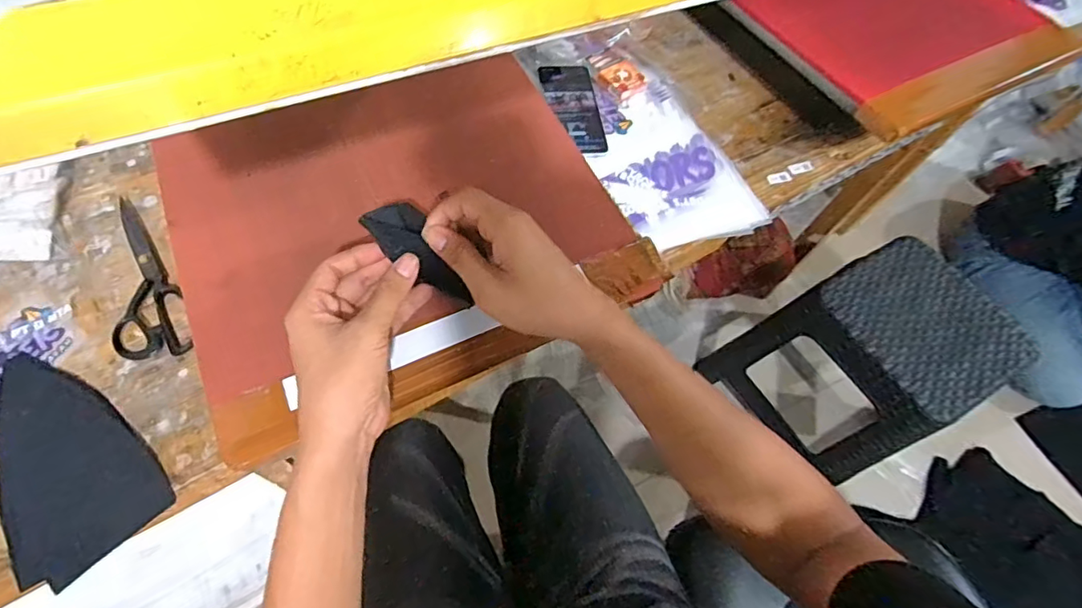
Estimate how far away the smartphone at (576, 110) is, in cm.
75.9
